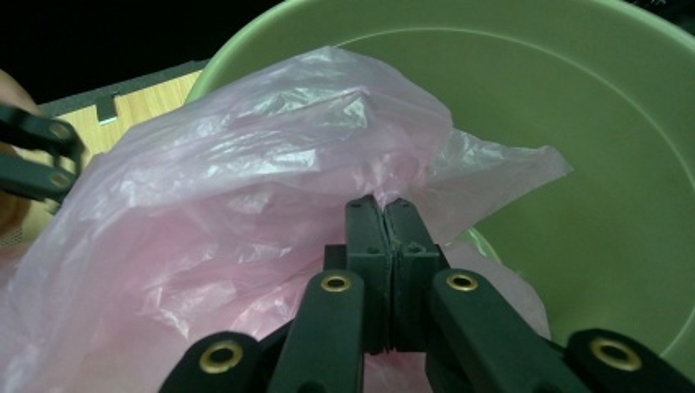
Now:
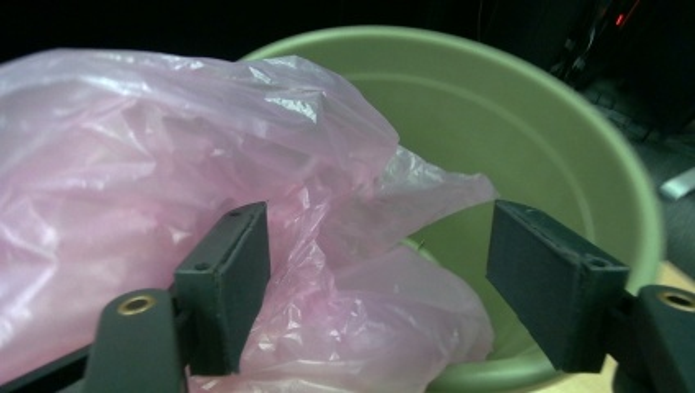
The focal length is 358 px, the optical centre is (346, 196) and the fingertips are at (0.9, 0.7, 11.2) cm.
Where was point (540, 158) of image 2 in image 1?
[628, 120]
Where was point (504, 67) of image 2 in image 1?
[580, 4]
